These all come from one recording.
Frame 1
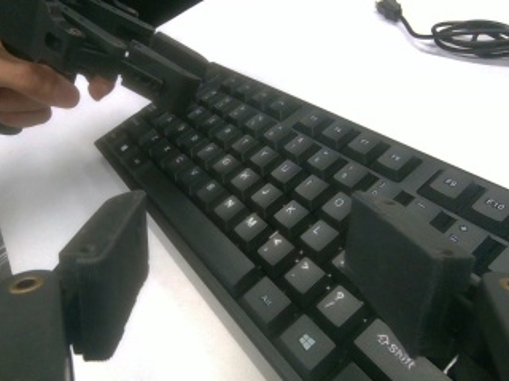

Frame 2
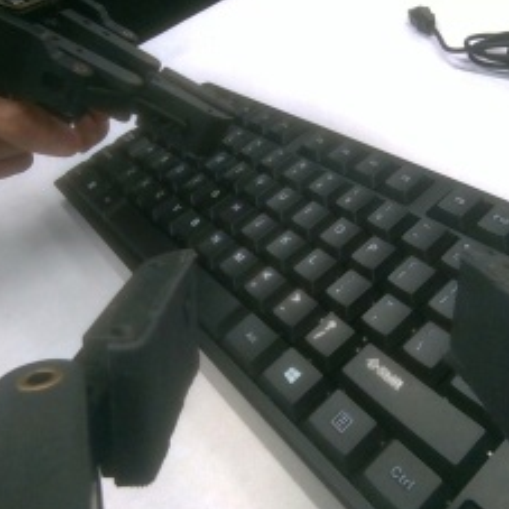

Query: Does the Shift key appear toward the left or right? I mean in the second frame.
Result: right
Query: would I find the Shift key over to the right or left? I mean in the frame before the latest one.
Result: right
